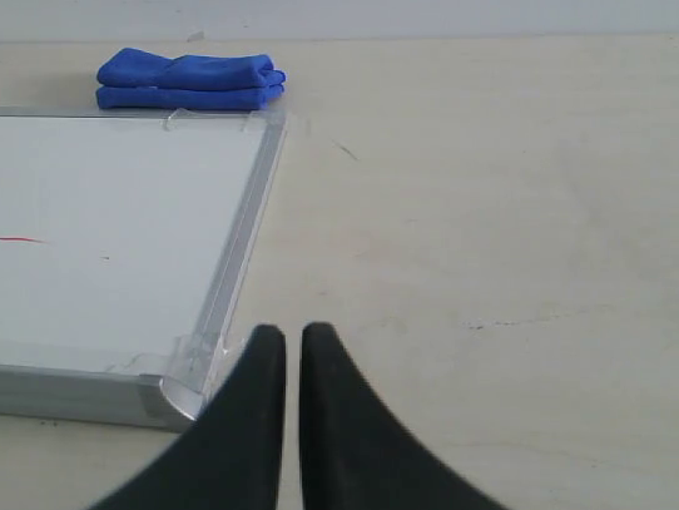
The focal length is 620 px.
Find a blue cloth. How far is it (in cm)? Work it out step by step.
Position in the image: (133, 68)
Edges: (102, 66), (285, 74)
Size in pixels = √((285 − 102)² + (74 − 66)²) = 183 px
Actual size ≈ 16.6 cm
Distance = focal length × actual size / size in pixels = 620 × 16.6 / 183 = 56.2 cm
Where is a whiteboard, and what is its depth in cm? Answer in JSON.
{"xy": [67, 241], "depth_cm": 42.1}
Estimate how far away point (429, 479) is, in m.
0.072
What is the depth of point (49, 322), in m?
0.362
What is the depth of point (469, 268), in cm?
37.2
